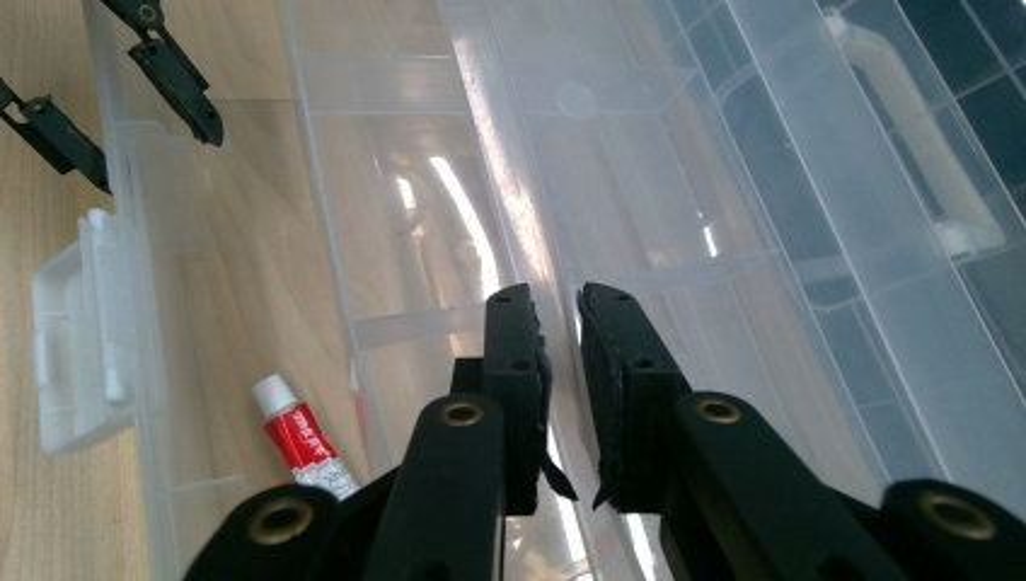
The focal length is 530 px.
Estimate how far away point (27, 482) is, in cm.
20.9
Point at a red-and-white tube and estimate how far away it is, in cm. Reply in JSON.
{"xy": [296, 439], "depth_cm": 23.1}
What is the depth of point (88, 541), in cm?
20.9
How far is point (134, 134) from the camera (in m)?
0.182
